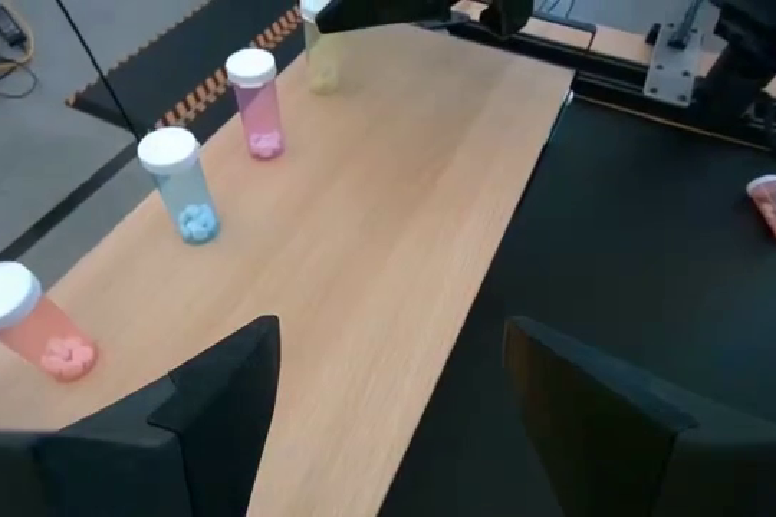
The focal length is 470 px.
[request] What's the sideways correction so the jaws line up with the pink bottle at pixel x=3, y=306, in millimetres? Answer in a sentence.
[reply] The lateral shift required before the jaws line up with the pink bottle at pixel x=3, y=306 is 131mm to the left.
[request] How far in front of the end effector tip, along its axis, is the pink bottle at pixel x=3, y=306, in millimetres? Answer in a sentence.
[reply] Looking down the gripper's axis, the fingertips are behind the pink bottle at pixel x=3, y=306 by 50mm.
